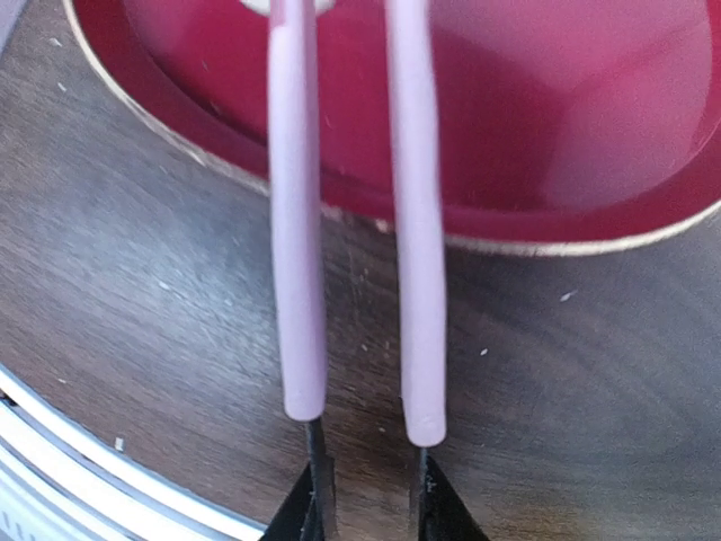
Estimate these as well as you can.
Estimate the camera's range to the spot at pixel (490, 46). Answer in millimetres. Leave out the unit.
98

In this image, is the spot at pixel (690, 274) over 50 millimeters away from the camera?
Yep

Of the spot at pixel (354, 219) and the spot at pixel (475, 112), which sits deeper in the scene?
spot at pixel (475, 112)

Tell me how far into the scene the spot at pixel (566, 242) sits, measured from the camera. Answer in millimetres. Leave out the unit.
80

